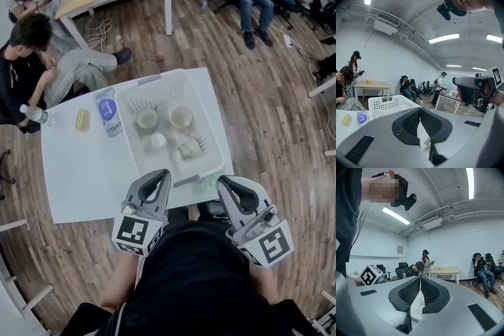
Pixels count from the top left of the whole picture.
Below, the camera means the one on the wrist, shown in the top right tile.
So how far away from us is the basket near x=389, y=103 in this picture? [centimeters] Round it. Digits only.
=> 33
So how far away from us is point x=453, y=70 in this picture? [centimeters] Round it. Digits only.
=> 467
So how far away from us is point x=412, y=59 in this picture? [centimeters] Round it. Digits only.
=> 279
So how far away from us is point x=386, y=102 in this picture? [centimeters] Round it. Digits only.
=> 31
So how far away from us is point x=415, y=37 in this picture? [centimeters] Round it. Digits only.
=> 195
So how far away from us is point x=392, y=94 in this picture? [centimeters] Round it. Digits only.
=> 232
